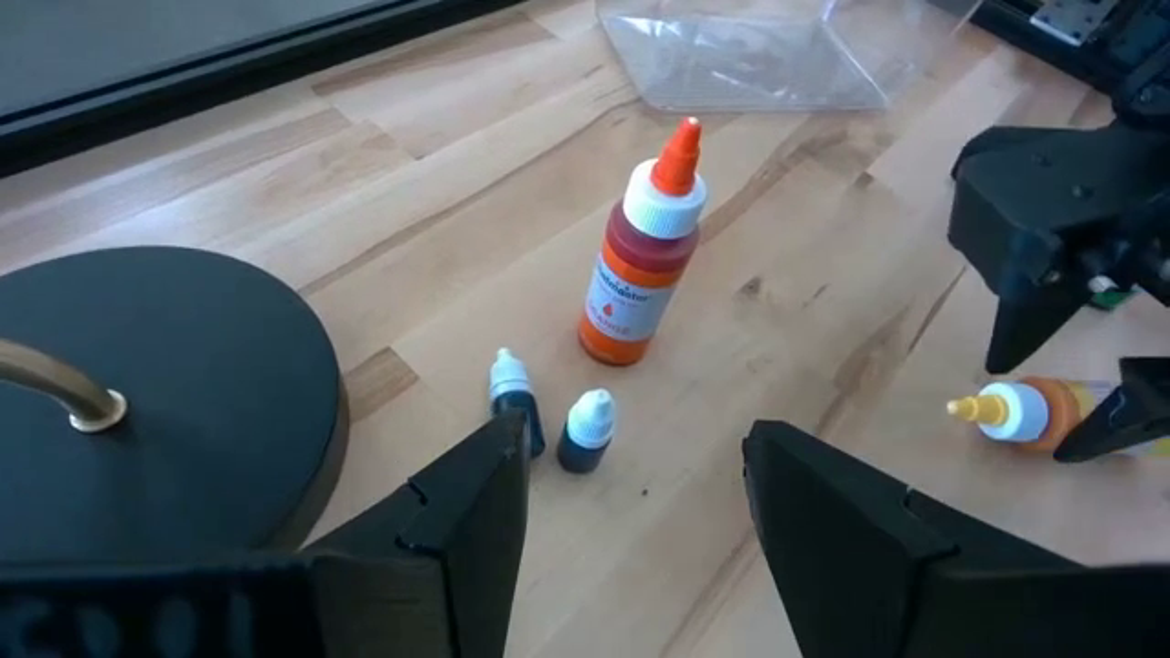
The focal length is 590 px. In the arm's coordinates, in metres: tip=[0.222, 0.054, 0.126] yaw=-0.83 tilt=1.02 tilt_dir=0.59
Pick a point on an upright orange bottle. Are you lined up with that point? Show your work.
Upright orange bottle: at (640, 265)
Going straight down, the gripper lands at: (524, 617)
Error right in the image ≈ 0.027 m
Error up in the image ≈ 0.117 m
Image right, in the arm's axes = (cos(yaw), sin(yaw)) = (cos(-0.83), sin(-0.83)) = (0.675, -0.738)
Image up, in the arm's axes = (-sin(yaw), cos(yaw)) = (0.738, 0.675)
Move = error right × image right + error up × image up = 0.027 × (0.675, -0.738) + 0.117 × (0.738, 0.675) = (0.105, 0.059) m
Target = tip + move = (0.222, 0.054) + (0.105, 0.059) = (0.327, 0.113) m
Length of the move = √(0.105² + 0.059²) = 0.120 m
Lined up (within 0.02 m)? 0.120 ≥ 0.02, so no
